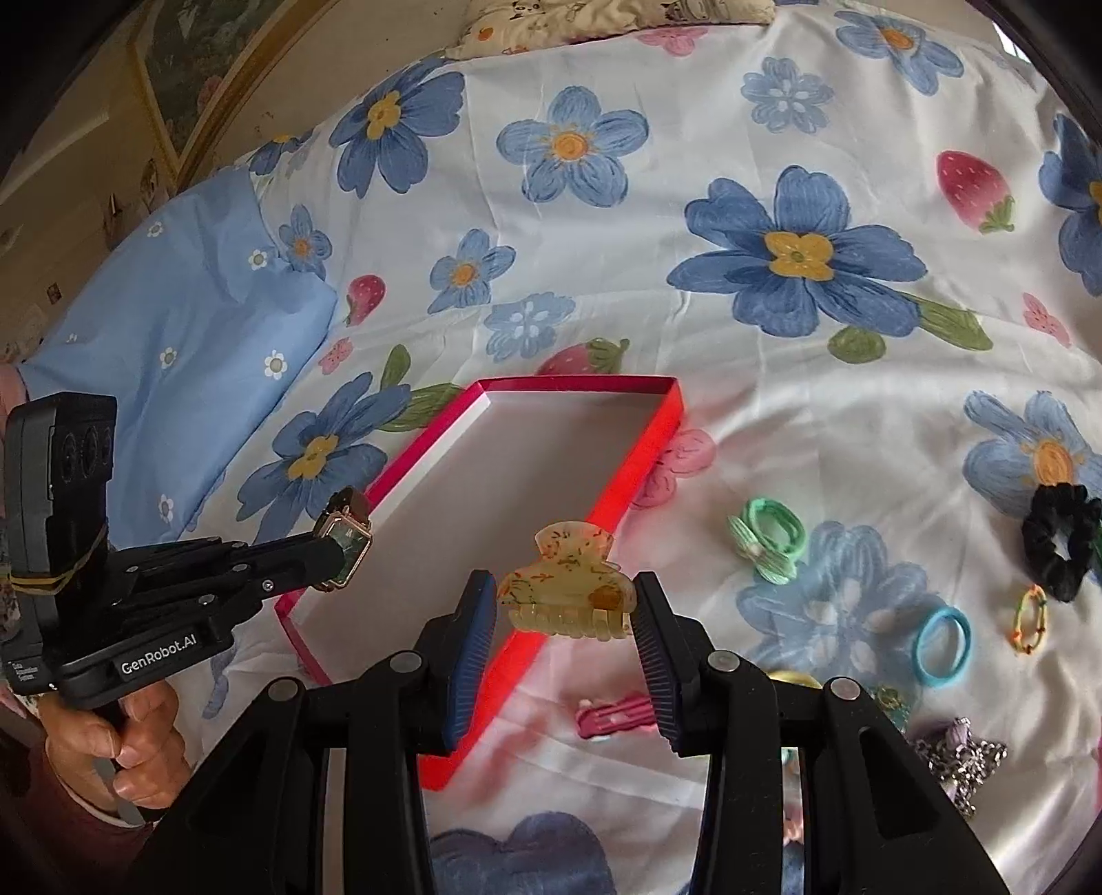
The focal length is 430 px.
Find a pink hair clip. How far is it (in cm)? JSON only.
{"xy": [616, 717], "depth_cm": 16.4}
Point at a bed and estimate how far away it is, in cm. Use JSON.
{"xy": [757, 385], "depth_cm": 26.5}
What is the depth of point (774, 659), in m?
0.161
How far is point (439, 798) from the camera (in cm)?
15.2
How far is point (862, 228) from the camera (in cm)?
31.9
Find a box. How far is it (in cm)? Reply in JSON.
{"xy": [607, 496], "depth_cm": 22.3}
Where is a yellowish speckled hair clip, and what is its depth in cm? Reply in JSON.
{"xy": [565, 585], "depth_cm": 13.0}
